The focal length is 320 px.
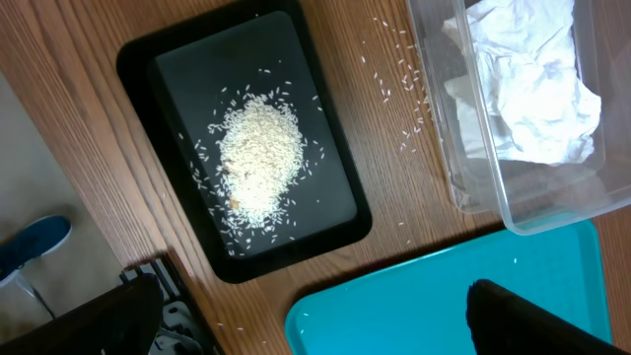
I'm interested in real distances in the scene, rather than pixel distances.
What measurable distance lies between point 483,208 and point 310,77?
0.874 feet

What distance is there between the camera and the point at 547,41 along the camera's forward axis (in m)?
0.311

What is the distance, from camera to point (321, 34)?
0.345m

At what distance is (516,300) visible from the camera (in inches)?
3.04

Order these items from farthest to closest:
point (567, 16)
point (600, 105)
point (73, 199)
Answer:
point (73, 199)
point (600, 105)
point (567, 16)

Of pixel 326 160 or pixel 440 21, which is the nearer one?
pixel 440 21

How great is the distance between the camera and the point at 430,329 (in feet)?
1.430

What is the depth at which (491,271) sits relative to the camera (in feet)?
1.382

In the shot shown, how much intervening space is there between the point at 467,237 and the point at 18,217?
152.9 cm

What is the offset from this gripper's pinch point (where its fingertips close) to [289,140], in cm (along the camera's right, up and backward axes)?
(-3.1, 7.7, -27.1)

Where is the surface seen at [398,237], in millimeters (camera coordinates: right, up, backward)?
(103, -74, -404)

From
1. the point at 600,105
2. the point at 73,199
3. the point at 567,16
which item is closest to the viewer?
the point at 567,16

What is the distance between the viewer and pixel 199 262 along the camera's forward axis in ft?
1.296

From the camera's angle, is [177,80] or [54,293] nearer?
[177,80]

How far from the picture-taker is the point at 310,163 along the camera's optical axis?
37.4 cm

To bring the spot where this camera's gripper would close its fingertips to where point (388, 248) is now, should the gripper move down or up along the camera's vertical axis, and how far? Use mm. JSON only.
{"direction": "down", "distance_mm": 55}

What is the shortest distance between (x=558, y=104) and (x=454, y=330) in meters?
0.314

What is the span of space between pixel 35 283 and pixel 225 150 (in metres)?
1.407

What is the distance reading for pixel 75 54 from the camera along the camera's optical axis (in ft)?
1.094

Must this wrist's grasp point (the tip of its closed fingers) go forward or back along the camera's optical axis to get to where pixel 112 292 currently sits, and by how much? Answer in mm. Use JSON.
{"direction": "back", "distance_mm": 18}

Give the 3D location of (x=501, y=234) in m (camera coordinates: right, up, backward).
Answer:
(0.236, -0.071, -0.407)

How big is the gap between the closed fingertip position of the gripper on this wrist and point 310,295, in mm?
336

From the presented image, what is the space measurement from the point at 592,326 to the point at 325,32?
54.0 cm

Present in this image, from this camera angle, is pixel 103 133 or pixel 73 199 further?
pixel 73 199

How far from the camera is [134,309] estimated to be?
0.081 meters

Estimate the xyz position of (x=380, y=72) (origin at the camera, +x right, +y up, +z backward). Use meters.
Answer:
(0.070, 0.118, -0.358)

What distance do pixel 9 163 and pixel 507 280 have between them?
1.555 m
